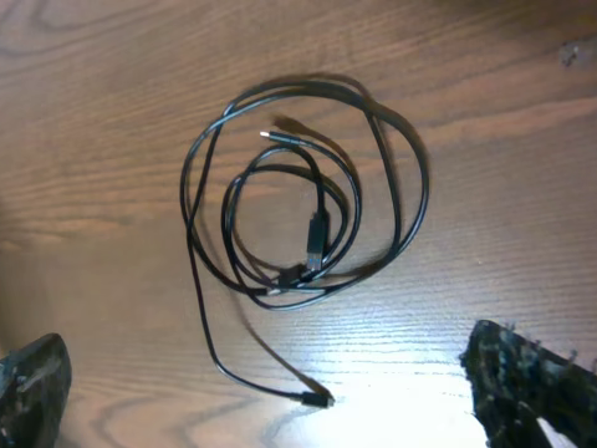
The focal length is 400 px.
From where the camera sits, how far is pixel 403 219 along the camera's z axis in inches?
12.26

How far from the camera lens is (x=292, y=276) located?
34.0 cm

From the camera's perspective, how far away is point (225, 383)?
0.370 metres

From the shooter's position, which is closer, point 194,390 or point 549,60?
point 549,60

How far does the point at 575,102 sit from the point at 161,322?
1.237 ft

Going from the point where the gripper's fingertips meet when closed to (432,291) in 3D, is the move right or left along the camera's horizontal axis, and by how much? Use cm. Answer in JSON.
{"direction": "right", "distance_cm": 10.8}

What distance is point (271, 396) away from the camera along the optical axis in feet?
1.168

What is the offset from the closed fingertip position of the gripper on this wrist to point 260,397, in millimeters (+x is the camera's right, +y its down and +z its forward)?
(-24, 121, 265)

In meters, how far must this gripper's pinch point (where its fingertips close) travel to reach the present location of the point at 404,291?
0.238

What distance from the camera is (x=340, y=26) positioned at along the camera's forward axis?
31.8 cm

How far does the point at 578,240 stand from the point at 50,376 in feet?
1.003

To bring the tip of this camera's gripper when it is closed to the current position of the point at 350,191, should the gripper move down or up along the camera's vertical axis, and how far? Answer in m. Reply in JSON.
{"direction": "up", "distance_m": 0.060}

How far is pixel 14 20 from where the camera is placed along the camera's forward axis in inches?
17.08

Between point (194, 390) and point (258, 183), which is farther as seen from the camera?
point (194, 390)

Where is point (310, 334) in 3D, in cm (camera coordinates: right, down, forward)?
(0.9, 9.2, 34.1)

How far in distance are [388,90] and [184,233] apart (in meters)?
0.216

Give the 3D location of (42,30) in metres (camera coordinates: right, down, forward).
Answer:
(-0.286, -0.217, 0.420)

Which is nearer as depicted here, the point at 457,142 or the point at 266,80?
the point at 457,142

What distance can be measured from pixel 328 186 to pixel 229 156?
9.5 centimetres

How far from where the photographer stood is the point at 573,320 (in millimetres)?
282

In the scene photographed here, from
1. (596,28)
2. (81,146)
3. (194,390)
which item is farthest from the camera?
(81,146)

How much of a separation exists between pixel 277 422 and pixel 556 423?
0.321m

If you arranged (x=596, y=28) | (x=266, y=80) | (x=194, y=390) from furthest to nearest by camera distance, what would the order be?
(x=194, y=390), (x=266, y=80), (x=596, y=28)

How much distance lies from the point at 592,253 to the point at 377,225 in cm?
13.5

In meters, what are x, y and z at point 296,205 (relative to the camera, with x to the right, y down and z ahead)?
(-0.002, -0.015, 0.338)

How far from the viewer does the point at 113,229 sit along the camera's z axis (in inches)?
15.87

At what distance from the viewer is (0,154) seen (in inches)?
17.91
